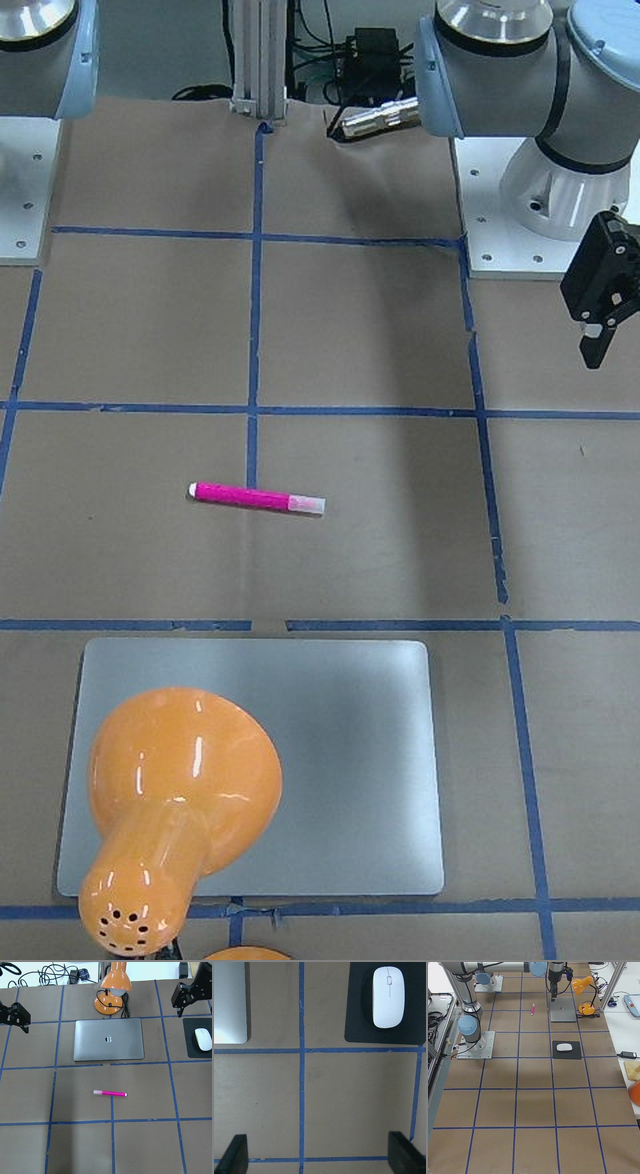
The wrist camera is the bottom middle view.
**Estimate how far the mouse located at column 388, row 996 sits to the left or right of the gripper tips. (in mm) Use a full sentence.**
For the fingers to line up with the mouse located at column 388, row 996, the hand should shift 150 mm to the right.

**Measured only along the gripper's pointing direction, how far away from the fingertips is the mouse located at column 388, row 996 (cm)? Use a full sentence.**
Counting only the direction the gripper points, the mouse located at column 388, row 996 is ahead of the jaw tips by 27.0 cm.

